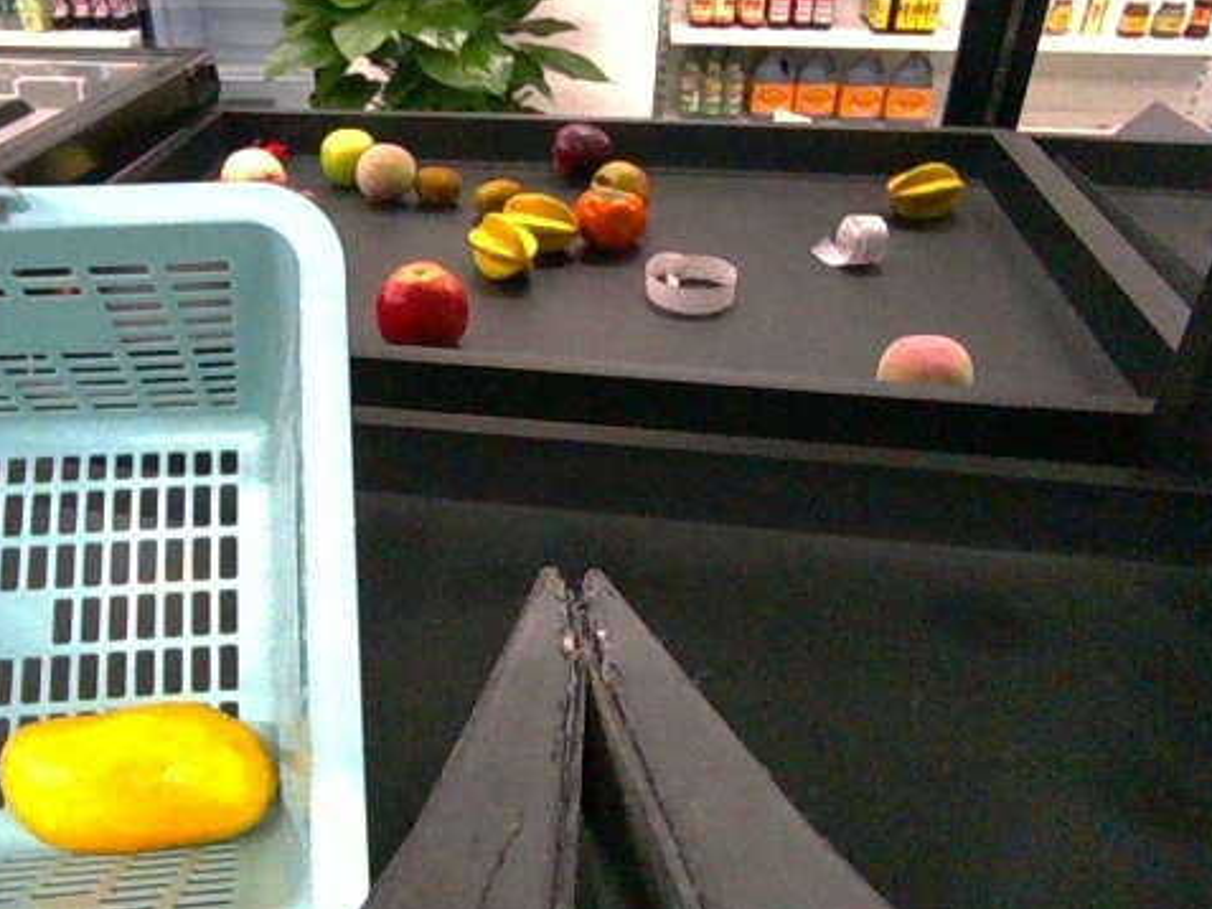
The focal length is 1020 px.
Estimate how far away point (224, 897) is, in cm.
38.6
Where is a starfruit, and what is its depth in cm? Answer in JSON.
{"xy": [921, 191], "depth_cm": 126.8}
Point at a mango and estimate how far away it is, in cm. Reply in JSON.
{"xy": [138, 775], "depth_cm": 44.0}
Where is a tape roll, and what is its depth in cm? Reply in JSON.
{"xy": [689, 280], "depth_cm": 112.8}
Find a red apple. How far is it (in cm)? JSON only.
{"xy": [425, 303], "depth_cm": 100.3}
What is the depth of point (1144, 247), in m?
1.15
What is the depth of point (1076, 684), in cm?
64.6
